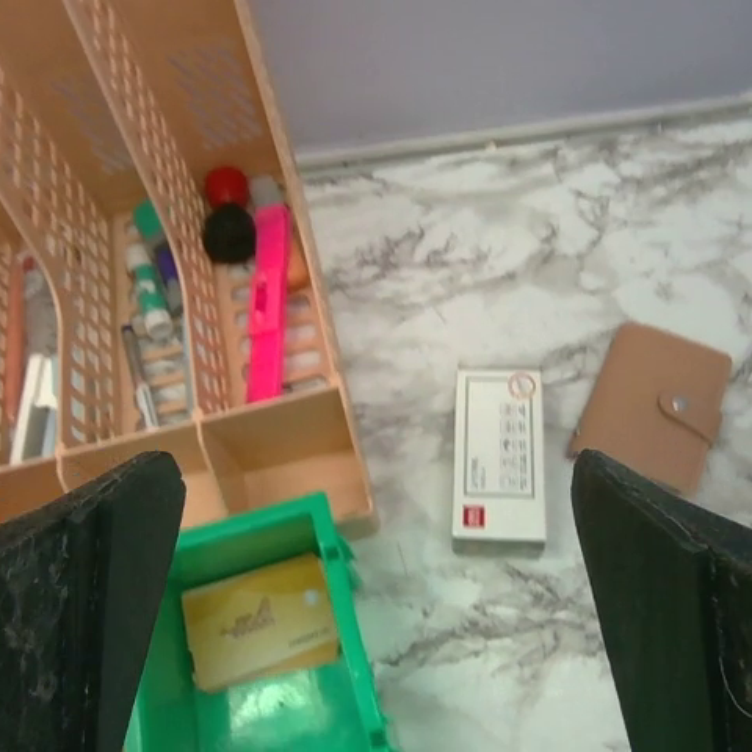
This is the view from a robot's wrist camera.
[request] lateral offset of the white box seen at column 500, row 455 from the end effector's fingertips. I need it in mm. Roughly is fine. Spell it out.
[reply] sixty-eight millimetres right
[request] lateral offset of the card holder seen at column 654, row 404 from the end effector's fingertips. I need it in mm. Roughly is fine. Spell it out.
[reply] one hundred seventy-four millimetres right
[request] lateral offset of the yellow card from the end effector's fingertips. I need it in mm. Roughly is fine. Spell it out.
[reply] seventy-six millimetres left
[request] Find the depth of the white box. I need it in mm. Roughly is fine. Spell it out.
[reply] four hundred eleven millimetres
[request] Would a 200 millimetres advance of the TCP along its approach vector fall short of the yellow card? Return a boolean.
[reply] false
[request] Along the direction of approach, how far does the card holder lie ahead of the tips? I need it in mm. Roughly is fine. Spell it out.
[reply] one hundred ninety-two millimetres
